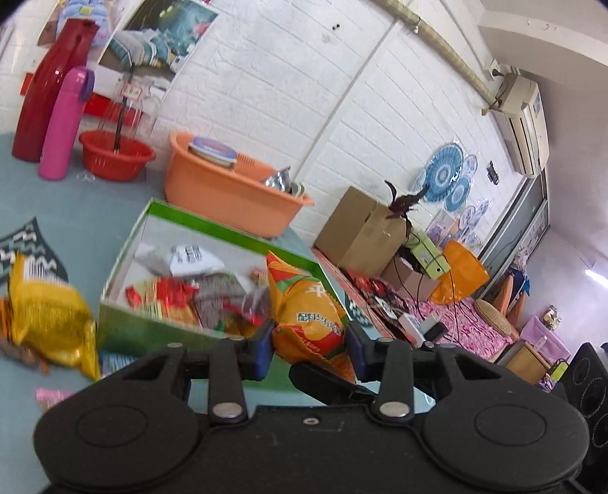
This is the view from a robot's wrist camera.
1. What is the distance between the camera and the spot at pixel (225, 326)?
About 285 millimetres.
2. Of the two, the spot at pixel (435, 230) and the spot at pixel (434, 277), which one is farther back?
The spot at pixel (435, 230) is further.
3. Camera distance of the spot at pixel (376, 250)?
966 millimetres.
